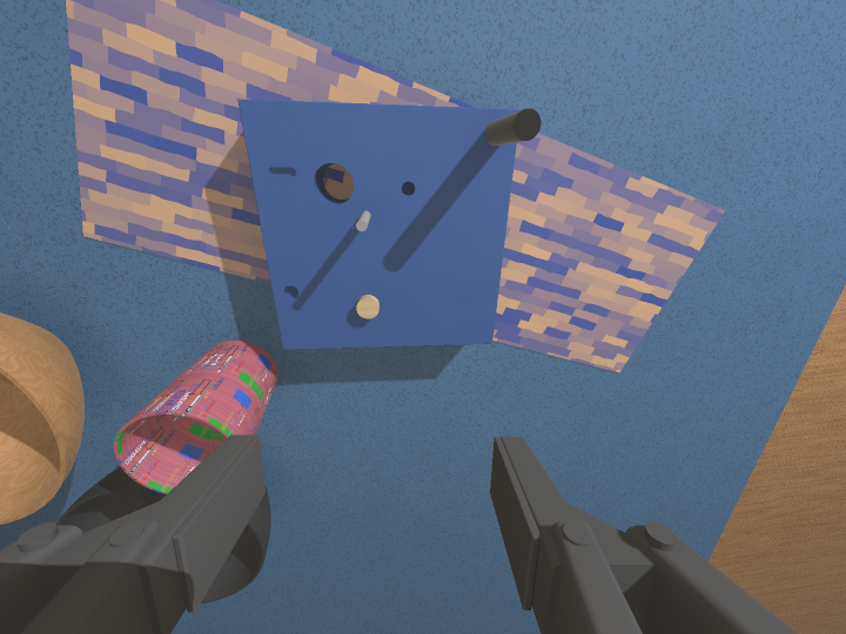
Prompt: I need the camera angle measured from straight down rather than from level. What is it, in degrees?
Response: 25

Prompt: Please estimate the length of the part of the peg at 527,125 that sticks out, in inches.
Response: 2.5

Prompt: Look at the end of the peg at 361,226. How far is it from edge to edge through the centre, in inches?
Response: 0.3

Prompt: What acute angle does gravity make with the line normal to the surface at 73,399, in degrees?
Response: 61

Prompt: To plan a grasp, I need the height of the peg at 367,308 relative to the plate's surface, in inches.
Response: 0.3

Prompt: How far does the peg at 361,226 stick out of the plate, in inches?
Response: 1.9

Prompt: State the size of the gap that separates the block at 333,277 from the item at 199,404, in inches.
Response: 1.5

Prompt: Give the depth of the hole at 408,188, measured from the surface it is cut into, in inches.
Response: 0.7

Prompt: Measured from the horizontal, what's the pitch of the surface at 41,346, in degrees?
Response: 56

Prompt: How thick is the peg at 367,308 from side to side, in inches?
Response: 0.8

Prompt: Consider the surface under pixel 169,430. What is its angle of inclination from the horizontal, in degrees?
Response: 87

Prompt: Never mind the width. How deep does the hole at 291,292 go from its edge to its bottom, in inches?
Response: 0.2

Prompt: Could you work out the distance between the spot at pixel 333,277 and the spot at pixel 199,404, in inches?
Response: 5.6

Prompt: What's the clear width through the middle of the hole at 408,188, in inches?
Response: 0.4

